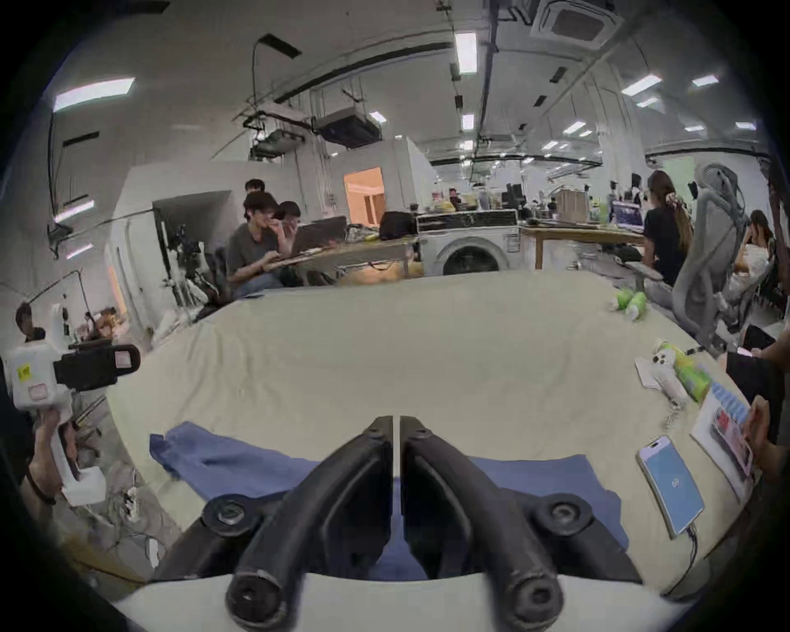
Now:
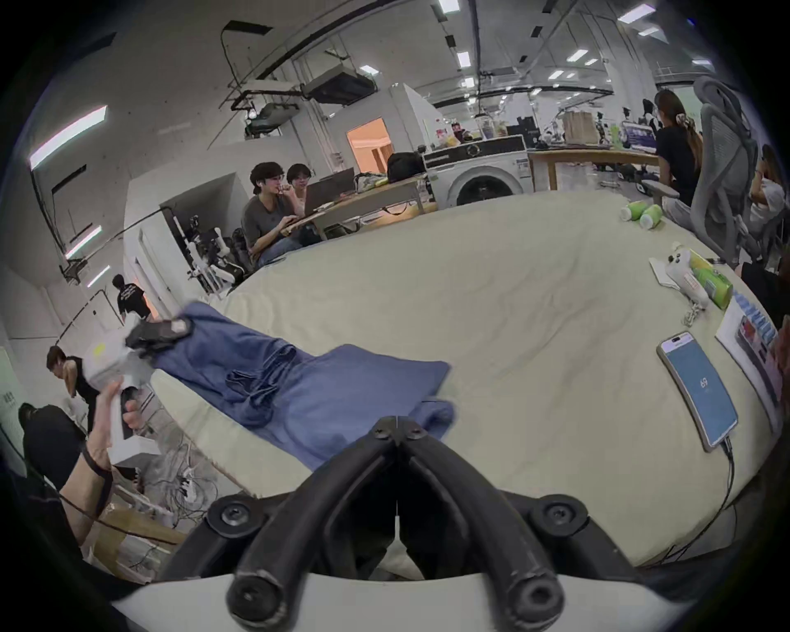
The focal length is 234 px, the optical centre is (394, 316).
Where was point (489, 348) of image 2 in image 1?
[482, 454]
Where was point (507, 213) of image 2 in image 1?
[498, 293]
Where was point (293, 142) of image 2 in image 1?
[293, 174]
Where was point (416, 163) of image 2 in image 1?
[409, 225]
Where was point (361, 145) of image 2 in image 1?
[356, 190]
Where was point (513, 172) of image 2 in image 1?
[502, 245]
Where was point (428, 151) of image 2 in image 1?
[422, 212]
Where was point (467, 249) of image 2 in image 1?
[457, 333]
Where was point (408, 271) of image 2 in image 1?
[395, 349]
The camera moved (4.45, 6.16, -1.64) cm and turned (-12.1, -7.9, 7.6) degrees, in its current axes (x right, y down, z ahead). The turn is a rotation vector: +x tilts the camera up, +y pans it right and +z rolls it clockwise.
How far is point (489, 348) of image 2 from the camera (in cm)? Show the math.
Same point in image 1: (482, 454)
Lens distortion: too large to triangulate
Depth ≈ 27.2 cm
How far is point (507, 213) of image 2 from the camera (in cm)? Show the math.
Same point in image 1: (498, 293)
Lens distortion: too large to triangulate
Depth ≈ 66.6 cm
